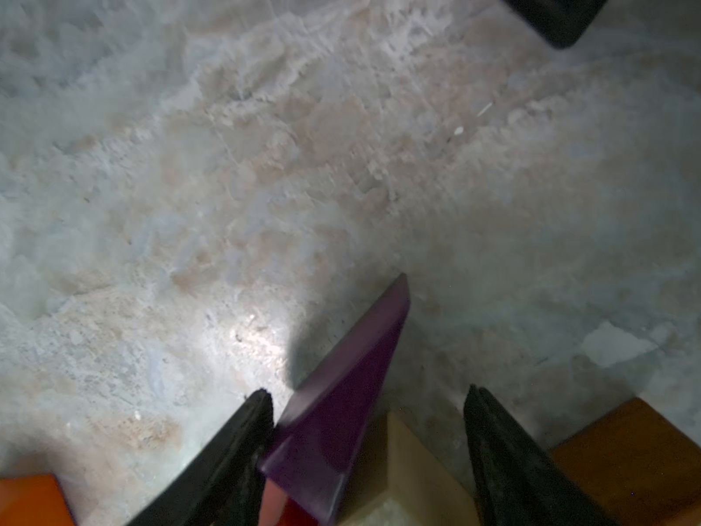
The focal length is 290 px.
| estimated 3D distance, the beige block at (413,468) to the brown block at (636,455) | 6.5 centimeters |
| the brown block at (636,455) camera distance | 8.3 centimeters |
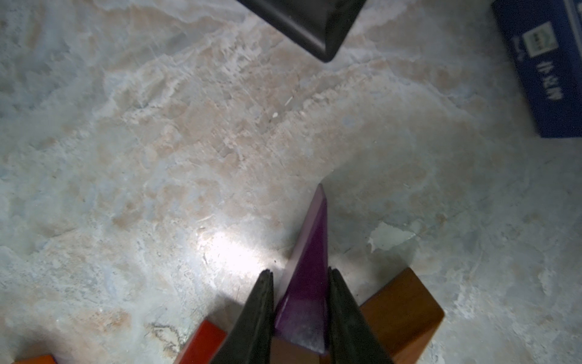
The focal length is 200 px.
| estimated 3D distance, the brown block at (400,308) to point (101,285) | 15.1 centimeters |
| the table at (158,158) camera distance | 9.8 centimeters |
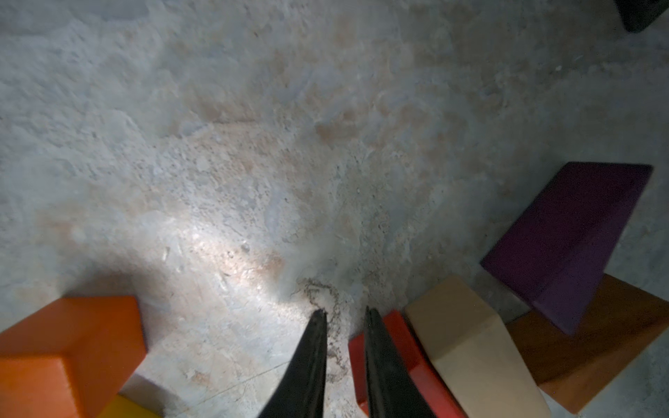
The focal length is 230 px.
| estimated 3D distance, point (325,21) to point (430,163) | 6.5 centimeters |
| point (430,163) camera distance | 10.0 centimeters |
